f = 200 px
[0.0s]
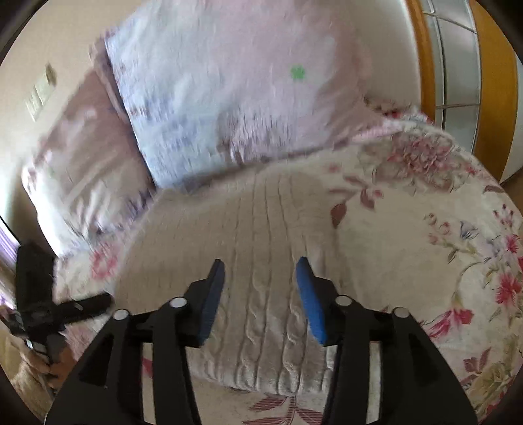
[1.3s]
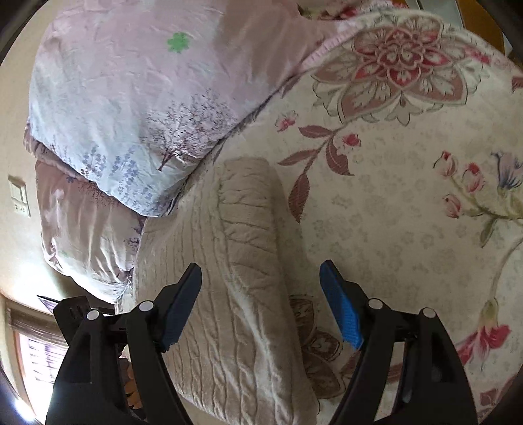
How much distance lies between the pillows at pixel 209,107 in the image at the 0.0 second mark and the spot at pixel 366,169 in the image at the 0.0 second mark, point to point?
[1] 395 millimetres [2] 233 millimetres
[2] 233 millimetres
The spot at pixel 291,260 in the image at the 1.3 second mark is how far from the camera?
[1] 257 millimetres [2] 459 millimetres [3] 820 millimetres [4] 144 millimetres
[4] 144 millimetres
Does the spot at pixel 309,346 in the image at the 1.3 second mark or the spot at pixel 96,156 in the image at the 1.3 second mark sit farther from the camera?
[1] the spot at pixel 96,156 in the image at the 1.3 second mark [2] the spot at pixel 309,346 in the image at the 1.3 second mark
[1] the spot at pixel 96,156 in the image at the 1.3 second mark
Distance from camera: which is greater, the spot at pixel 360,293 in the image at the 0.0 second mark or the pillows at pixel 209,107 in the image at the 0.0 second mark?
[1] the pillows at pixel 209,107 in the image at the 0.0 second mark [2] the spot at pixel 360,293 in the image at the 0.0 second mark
[1] the pillows at pixel 209,107 in the image at the 0.0 second mark
